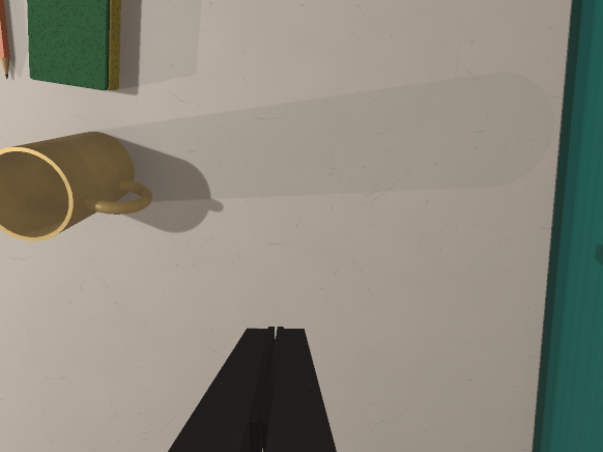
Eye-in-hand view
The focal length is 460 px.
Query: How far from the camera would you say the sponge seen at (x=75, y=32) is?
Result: Around 384 mm
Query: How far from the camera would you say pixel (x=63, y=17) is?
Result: Around 381 mm
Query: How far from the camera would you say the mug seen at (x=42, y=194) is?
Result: Around 406 mm
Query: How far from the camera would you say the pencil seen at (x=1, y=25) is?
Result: Around 405 mm
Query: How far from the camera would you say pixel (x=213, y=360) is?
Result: Around 502 mm
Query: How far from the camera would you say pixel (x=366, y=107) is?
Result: Around 418 mm
